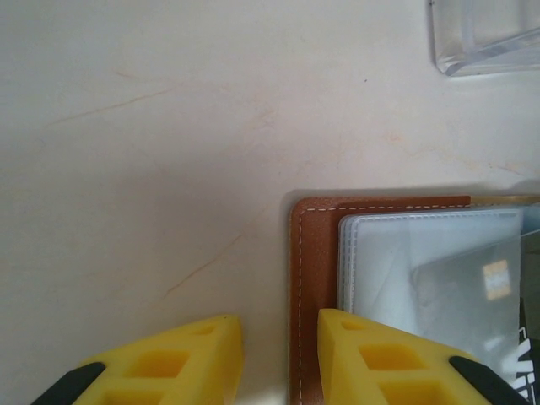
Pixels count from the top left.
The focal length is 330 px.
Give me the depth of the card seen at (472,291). around 99mm
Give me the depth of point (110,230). around 80mm
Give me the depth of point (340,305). around 94mm
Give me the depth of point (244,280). around 90mm
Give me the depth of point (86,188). around 78mm
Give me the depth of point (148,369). around 69mm
